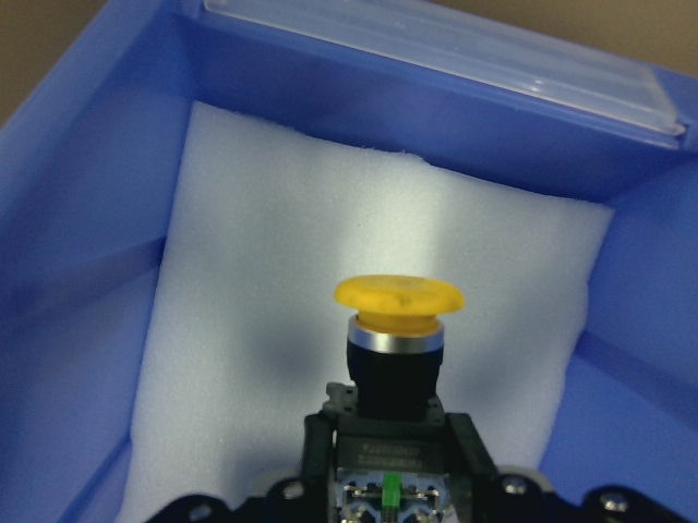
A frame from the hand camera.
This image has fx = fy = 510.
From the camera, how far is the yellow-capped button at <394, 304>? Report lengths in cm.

The depth is 15.1 centimetres.

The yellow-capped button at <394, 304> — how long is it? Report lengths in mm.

38 millimetres end to end.

